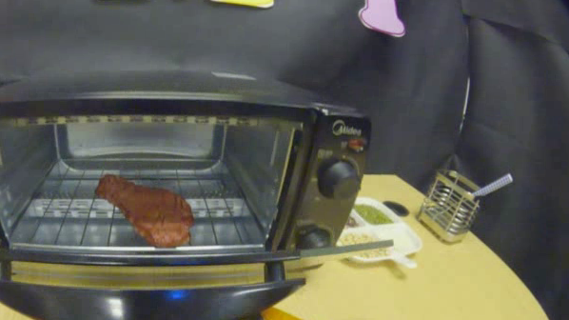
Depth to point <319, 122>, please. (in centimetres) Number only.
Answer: 22.4
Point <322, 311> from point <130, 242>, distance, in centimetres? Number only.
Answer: 20.2
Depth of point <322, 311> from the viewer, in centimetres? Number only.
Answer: 26.7
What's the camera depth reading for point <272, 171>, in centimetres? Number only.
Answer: 26.8
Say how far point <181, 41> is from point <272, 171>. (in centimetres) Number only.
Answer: 39.0
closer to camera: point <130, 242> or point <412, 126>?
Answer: point <130, 242>
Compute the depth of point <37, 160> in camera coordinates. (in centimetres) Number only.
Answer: 26.4
